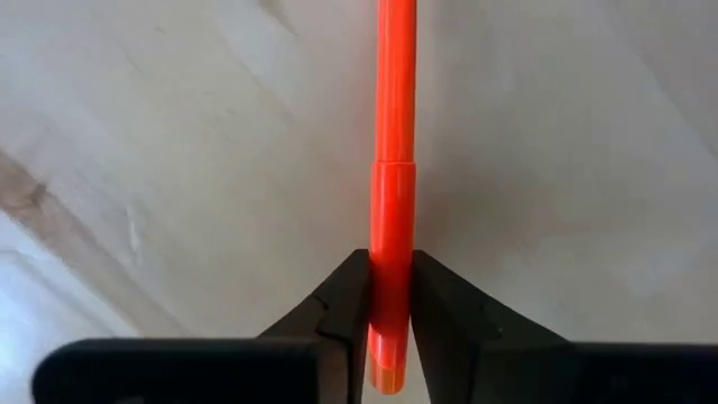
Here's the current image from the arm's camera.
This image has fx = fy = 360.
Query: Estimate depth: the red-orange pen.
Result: ~93 millimetres.
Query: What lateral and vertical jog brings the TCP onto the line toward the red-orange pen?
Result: 2 millimetres left, 32 millimetres up.
